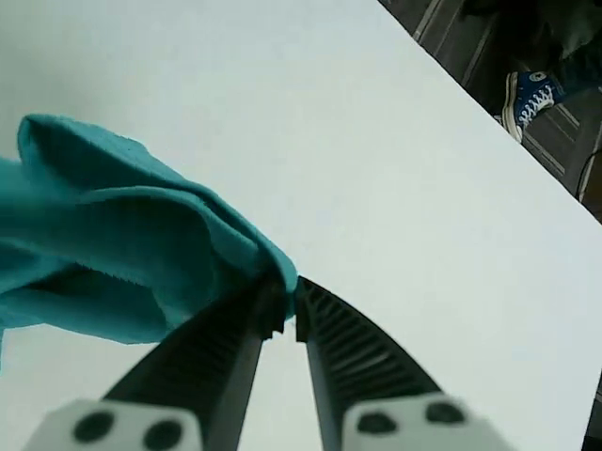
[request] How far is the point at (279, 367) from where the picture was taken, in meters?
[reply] 0.300 meters
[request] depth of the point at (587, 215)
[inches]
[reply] 19.1 inches
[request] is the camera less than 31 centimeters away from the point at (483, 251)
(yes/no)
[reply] no
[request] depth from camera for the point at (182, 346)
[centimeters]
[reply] 9.8 centimeters
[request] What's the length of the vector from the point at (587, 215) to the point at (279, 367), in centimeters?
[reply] 40.1 centimeters
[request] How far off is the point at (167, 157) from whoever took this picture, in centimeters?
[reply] 28.2 centimeters
